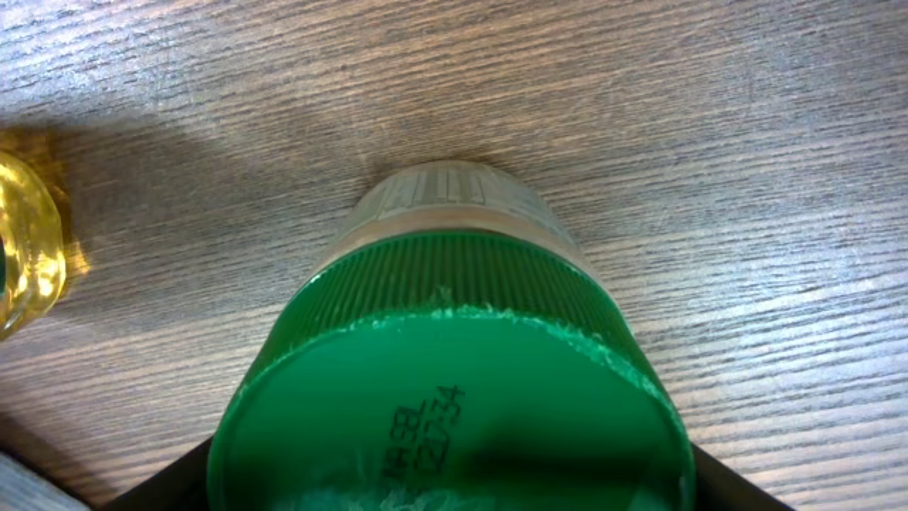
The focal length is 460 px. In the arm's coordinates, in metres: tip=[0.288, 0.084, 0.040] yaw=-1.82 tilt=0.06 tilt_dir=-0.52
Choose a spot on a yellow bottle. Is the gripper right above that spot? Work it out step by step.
Yellow bottle: pixel (33, 276)
Where the gripper would land: (447, 304)
Gap right in the image ≈ -0.115 m
Gap up in the image ≈ 0.015 m
Image right, in the arm's axes = (cos(yaw), sin(yaw)) = (cos(-1.82), sin(-1.82)) = (-0.247, -0.969)
Image up, in the arm's axes = (-sin(yaw), cos(yaw)) = (0.969, -0.247)
Move = gap right · image right + gap up · image up = -0.115 · (-0.247, -0.969) + 0.015 · (0.969, -0.247) = (0.043, 0.108) m
New position = tip + move = (0.288, 0.084) + (0.043, 0.108) = (0.331, 0.192) m
Length of the move = √(0.043² + 0.108²) = 0.116 m
Lined up (within 0.02 m)? 0.116 ≥ 0.02, so no
